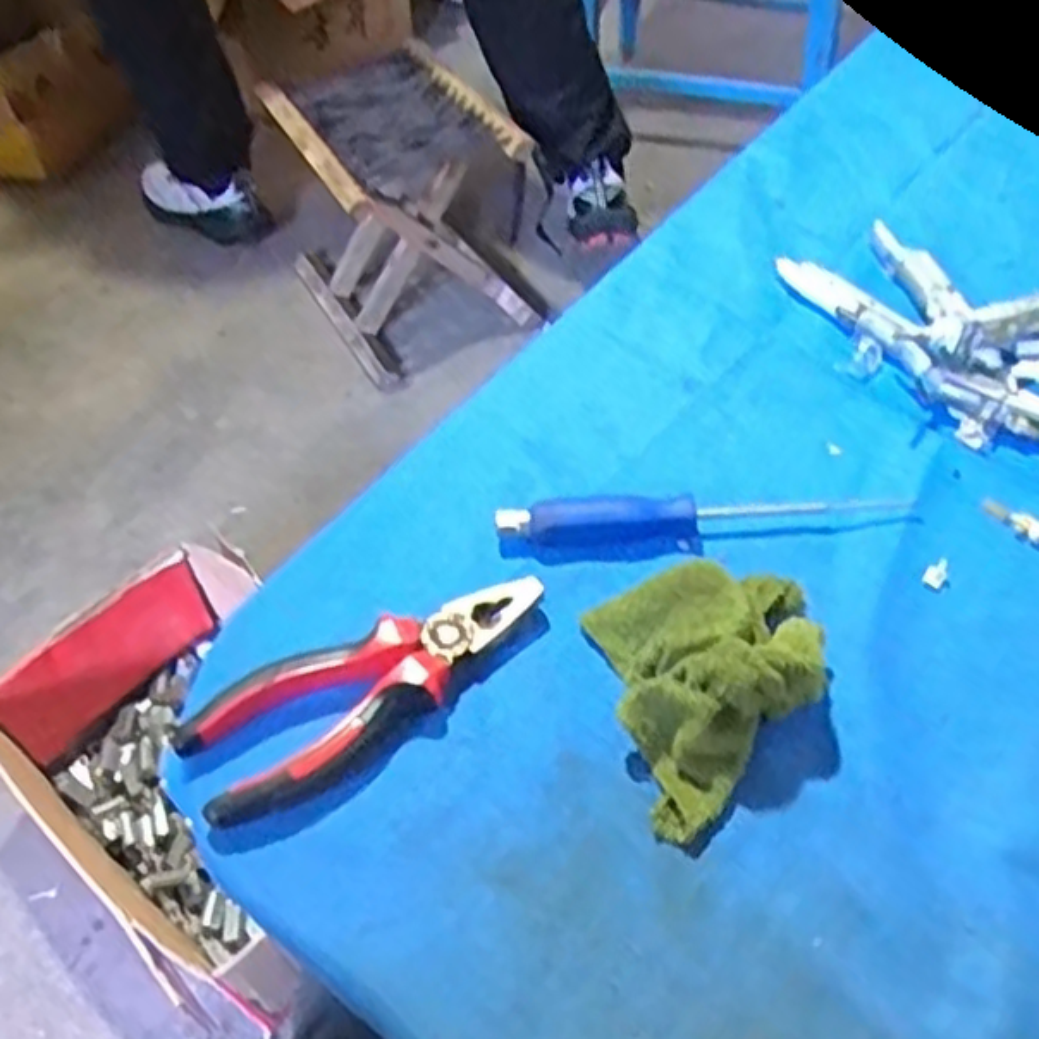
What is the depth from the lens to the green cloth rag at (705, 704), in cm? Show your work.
Edges: (629, 588), (712, 826)
Actual span parallel to the image plane ≈ 9.9 cm
Span in the image = sqrt((712 - 629)^2 + (826 - 588)^2) = 252 px
Focal length ≈ 1020 px
Depth = focal length * actual span / span in the image = 1020 * 9.9 / 252 = 40.1 cm
